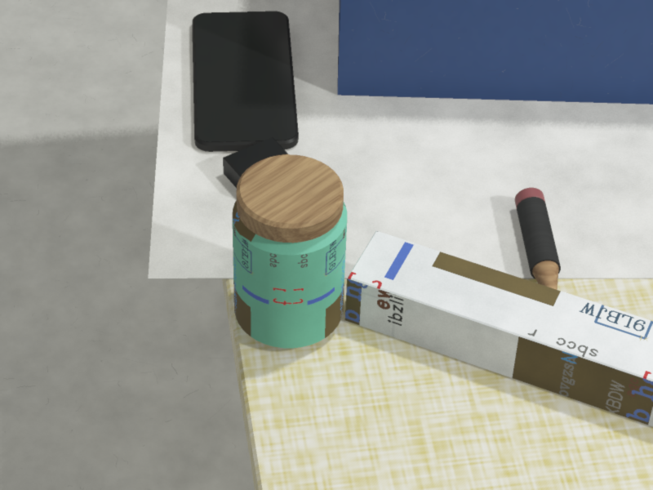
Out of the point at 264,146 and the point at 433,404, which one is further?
the point at 264,146

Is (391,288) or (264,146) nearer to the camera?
(391,288)

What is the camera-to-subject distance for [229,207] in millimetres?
1070

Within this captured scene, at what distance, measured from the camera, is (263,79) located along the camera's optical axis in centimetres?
114.7

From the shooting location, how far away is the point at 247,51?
3.833 feet

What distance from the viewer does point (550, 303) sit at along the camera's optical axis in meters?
0.96

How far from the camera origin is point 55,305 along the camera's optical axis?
6.043 ft

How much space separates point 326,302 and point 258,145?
0.16m

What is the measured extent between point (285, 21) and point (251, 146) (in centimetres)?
14.5

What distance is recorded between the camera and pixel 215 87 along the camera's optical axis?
114.0cm

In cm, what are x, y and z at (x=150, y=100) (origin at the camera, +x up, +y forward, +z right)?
(17.9, 208.9, -21.9)

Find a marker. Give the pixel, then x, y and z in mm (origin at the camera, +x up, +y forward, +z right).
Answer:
(538,237), at (5, 1031, 130)

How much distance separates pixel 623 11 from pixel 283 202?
1.002 ft

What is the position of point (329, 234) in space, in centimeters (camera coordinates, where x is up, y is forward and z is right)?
(0.6, 93.2, 0.2)

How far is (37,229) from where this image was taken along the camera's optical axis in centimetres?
192.5

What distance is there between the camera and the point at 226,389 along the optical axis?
176.3cm

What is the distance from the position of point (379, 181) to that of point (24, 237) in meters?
0.91

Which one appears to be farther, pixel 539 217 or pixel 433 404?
pixel 539 217
